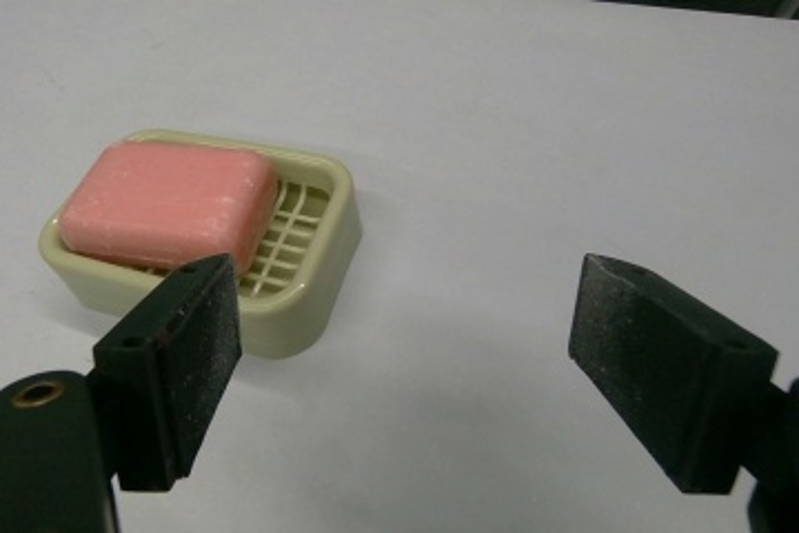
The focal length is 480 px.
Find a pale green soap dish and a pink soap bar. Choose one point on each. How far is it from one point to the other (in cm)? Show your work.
Pale green soap dish: pixel (298, 294), depth ~ 17.5 cm
Pink soap bar: pixel (172, 203), depth ~ 18.7 cm
Gap in the image plane ~ 6.1 cm
Depth gap = 18.7 - 17.5 = 1.2 cm
Straight-line distance = sqrt(gap in the image plane**2 + depth gap**2) = sqrt(6.1**2 + 1.2**2) = 6.2 cm
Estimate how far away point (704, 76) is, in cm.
27.8
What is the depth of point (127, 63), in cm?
32.8
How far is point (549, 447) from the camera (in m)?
0.17
